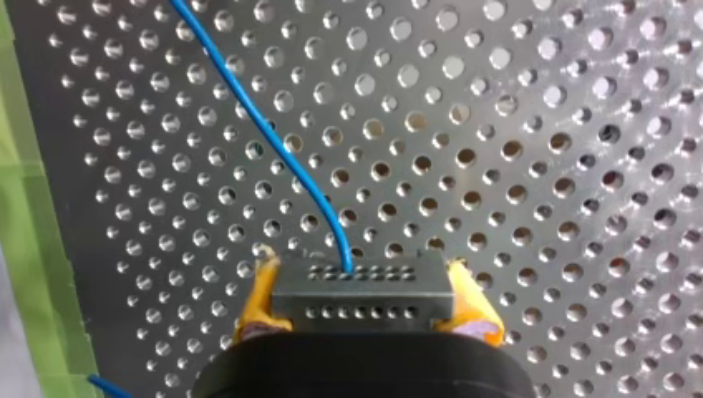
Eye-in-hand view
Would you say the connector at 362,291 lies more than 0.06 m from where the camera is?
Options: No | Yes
Yes

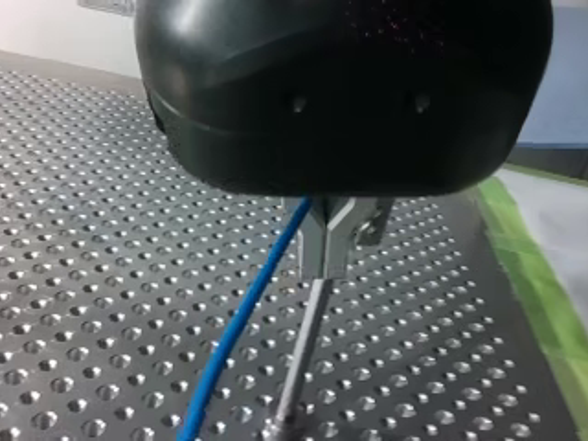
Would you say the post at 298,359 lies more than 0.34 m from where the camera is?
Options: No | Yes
No

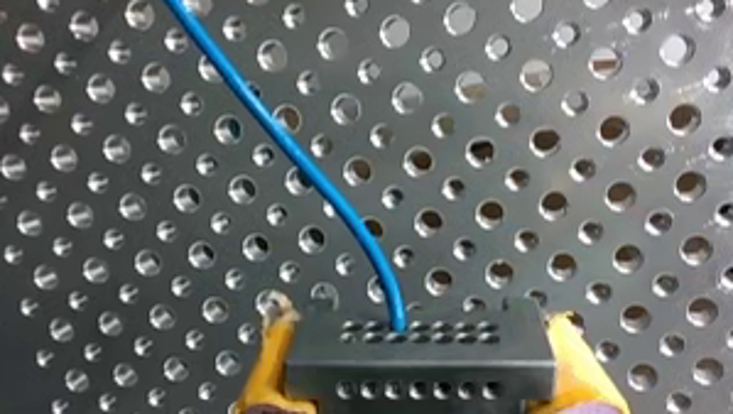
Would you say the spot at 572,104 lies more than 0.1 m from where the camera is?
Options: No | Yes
Yes

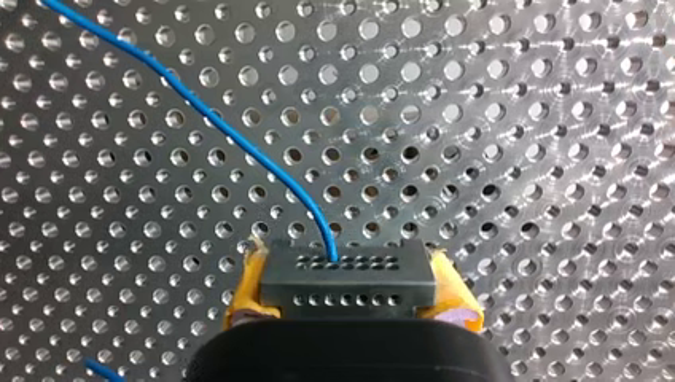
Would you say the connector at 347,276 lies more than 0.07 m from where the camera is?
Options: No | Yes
Yes

